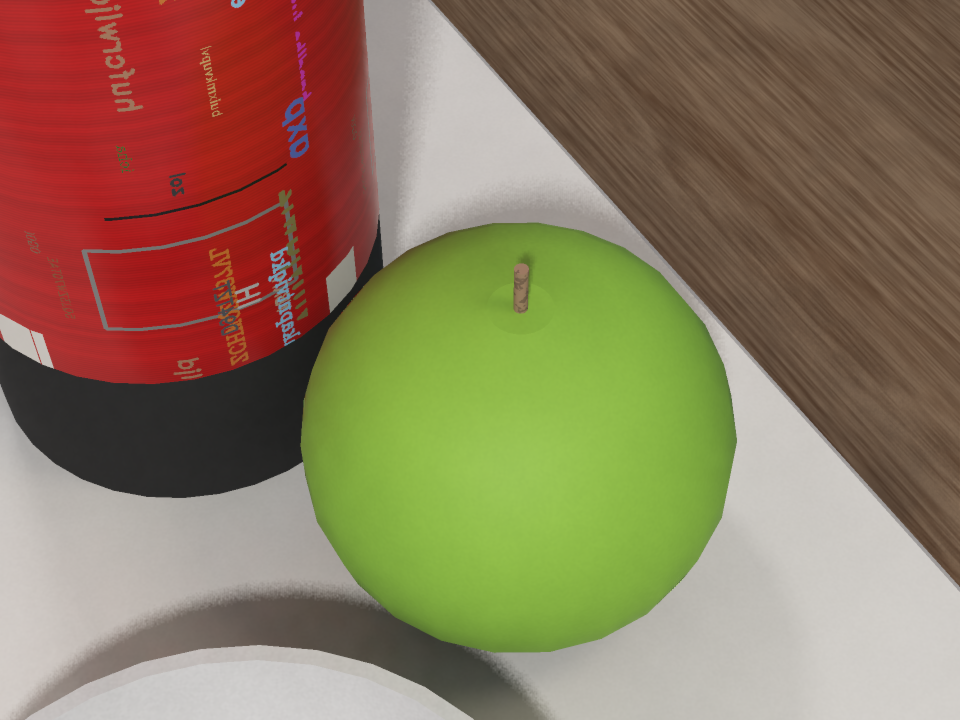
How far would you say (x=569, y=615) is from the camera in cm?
29.1

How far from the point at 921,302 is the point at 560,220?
4.175ft

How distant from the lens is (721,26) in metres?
1.859

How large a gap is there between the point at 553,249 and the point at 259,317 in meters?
0.059

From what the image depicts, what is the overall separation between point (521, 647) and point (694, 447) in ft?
0.160

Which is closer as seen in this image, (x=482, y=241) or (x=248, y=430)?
(x=482, y=241)

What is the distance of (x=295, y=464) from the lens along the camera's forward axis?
35.8cm

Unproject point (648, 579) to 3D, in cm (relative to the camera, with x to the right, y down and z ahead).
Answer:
(3.0, 3.9, 29.2)

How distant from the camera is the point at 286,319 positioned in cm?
32.2

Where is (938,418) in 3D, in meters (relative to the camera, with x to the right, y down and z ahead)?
(0.419, 0.054, 1.522)

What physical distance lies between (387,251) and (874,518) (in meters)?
0.129

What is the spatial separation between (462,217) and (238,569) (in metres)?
0.109

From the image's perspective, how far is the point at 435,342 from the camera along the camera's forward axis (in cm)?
28.5

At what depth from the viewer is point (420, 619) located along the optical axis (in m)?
0.299

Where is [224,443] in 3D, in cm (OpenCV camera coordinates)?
(-5.2, 1.7, 34.1)

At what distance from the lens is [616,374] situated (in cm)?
28.3

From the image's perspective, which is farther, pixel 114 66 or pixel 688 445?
pixel 688 445

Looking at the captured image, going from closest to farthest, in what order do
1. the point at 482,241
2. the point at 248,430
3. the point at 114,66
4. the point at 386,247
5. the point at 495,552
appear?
1. the point at 114,66
2. the point at 495,552
3. the point at 482,241
4. the point at 248,430
5. the point at 386,247

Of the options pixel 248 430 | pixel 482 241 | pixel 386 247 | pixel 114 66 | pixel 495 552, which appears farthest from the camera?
pixel 386 247

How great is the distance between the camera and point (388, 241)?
0.399 metres

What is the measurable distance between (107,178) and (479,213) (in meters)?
0.141

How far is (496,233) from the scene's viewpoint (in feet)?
1.000

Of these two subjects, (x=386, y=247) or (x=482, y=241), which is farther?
(x=386, y=247)
